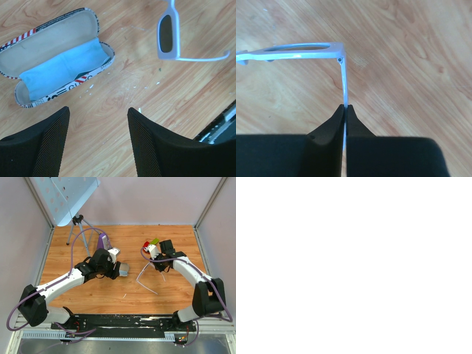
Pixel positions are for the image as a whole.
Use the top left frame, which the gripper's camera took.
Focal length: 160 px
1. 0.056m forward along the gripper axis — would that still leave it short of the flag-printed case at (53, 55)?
yes
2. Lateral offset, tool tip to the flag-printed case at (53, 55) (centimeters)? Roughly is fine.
left 7cm
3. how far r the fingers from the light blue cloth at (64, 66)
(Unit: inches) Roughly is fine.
5in
